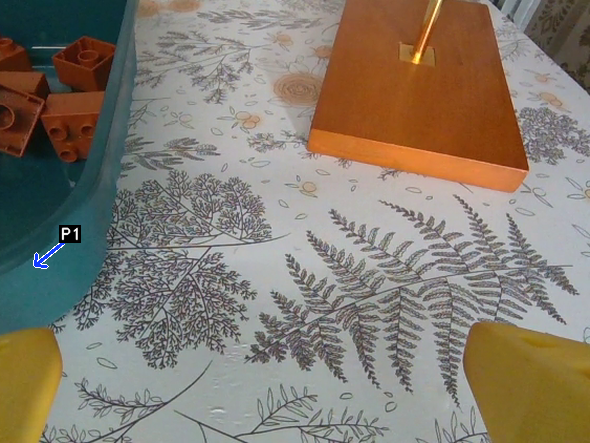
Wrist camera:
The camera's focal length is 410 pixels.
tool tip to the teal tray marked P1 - 83mm
